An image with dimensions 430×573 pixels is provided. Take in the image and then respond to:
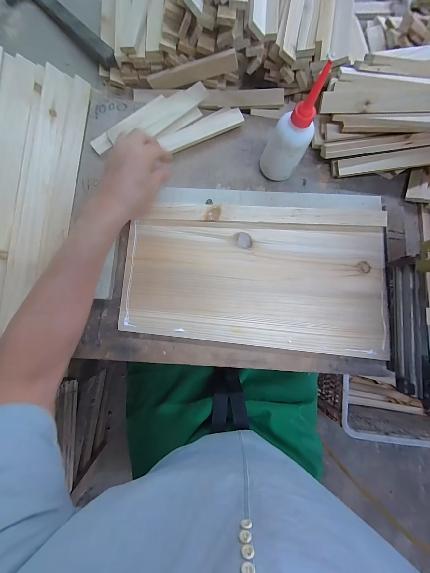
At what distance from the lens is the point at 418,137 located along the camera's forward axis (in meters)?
0.386

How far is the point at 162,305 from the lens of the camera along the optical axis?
371 mm

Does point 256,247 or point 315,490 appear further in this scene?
point 256,247

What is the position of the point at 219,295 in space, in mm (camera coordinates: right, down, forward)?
(7, 15, 376)

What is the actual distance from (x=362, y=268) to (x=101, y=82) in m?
0.584

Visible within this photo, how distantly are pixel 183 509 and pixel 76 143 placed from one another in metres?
0.523

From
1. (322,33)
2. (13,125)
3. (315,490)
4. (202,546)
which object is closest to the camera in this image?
(202,546)

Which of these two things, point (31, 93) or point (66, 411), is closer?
point (31, 93)

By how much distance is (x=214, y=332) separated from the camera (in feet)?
1.217

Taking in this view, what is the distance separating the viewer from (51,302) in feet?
0.797

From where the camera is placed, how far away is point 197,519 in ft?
0.653

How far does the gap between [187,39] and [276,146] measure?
23.3 cm

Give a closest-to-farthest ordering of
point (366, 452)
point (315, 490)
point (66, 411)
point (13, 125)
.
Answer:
point (315, 490) → point (13, 125) → point (66, 411) → point (366, 452)

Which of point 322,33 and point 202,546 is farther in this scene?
point 322,33

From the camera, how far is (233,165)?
1.360 ft

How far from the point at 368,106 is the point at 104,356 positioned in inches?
22.17

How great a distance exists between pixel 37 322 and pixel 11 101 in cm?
37.8

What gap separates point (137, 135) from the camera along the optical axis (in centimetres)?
30.2

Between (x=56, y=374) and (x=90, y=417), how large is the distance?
27.68 inches

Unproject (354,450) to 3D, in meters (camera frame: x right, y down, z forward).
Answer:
(0.598, 0.706, 1.029)

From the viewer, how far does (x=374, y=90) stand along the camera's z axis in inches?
14.10

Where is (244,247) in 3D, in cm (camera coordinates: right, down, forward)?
(4.8, -6.5, 38.7)

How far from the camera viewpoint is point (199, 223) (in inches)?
14.87
